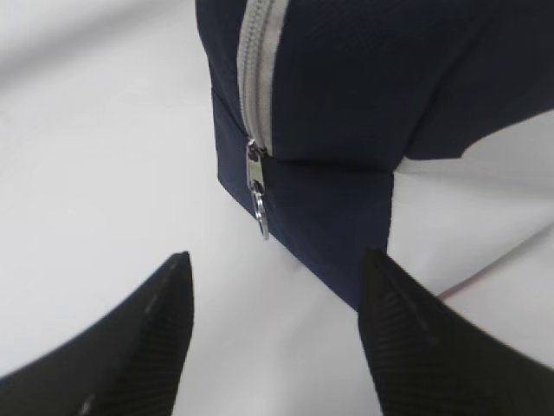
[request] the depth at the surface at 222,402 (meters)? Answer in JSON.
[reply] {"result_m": 0.207}
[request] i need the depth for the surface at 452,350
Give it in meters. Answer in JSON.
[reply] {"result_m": 0.072}
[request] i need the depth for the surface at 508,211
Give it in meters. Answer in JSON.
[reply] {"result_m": 0.257}
